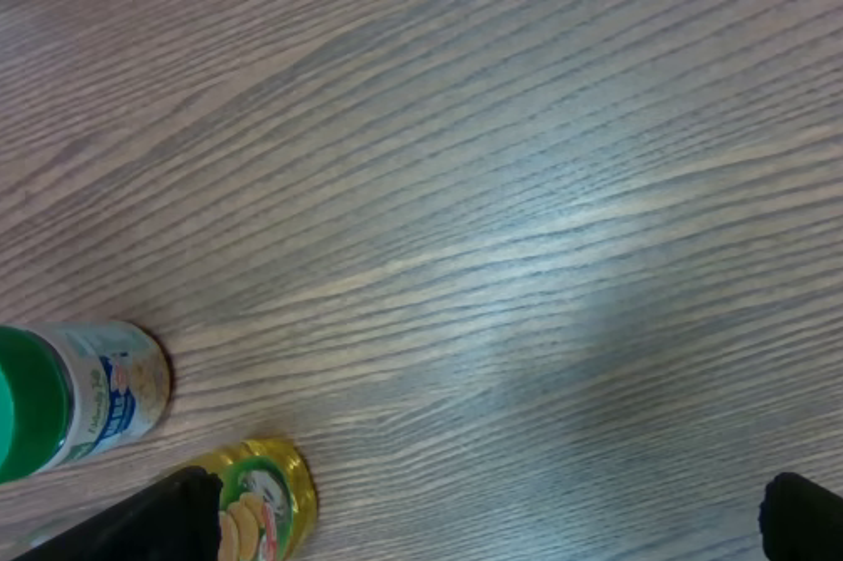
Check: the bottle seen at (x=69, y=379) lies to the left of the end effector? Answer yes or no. Yes.
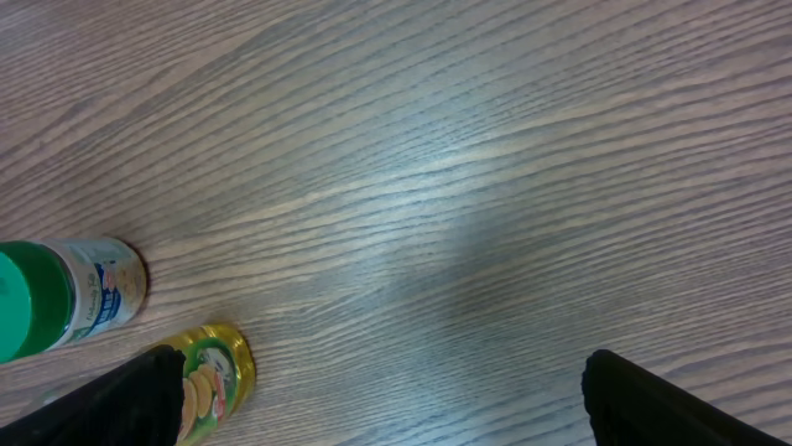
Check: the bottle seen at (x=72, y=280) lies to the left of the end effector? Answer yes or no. Yes.
